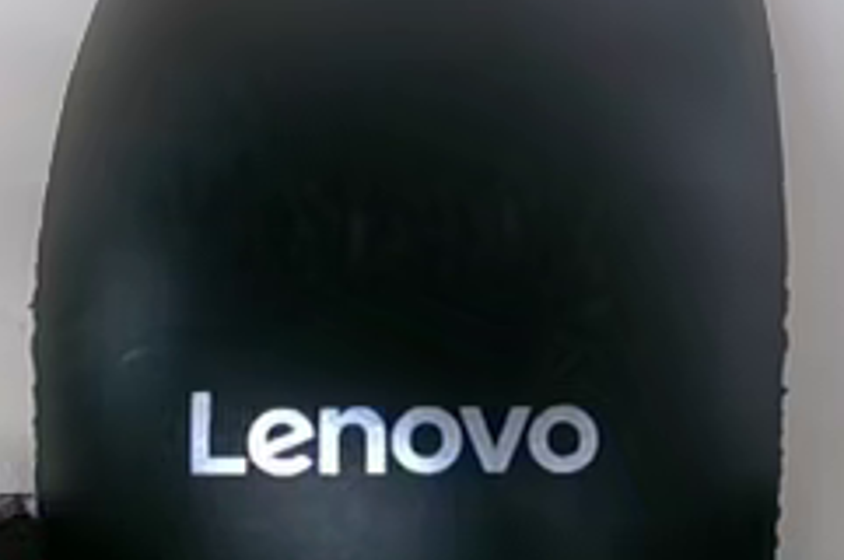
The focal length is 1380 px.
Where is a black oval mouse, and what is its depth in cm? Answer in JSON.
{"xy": [411, 278], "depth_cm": 8.9}
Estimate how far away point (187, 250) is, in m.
0.095
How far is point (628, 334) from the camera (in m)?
0.091
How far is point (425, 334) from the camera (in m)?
0.088
